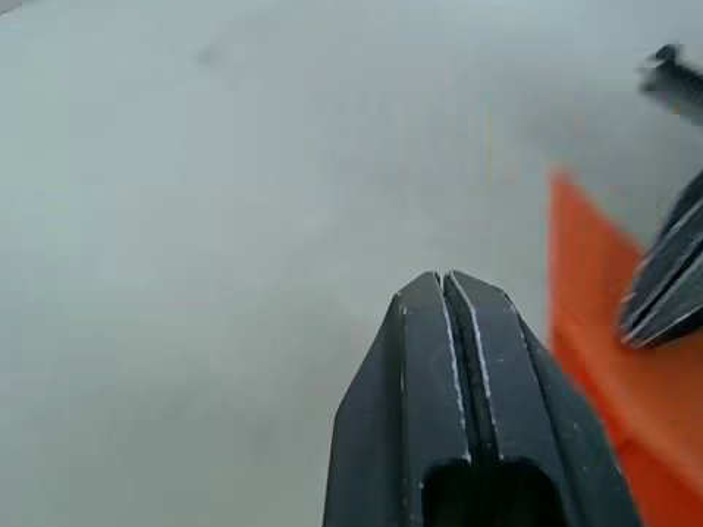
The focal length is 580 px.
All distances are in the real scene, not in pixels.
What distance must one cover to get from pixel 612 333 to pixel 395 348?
0.246 feet

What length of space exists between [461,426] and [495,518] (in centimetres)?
1.1

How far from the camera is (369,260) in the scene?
0.148 meters

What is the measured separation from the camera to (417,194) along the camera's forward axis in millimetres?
163

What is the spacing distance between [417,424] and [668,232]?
0.334ft

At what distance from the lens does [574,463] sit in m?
0.060

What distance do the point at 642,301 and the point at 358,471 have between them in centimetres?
9.8

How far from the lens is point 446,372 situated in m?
0.064

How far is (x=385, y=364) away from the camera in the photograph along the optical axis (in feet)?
0.228

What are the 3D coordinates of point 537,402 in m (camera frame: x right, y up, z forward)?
(0.021, -0.016, 0.064)

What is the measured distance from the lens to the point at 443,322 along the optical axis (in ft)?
0.235

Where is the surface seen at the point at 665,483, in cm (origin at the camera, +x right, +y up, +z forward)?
(6.1, -4.3, 10.7)

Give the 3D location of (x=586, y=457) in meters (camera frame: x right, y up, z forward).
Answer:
(0.025, -0.021, 0.061)

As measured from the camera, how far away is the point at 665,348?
4.95 inches

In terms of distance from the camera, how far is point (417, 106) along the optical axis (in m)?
0.185

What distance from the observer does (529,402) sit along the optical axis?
0.064m
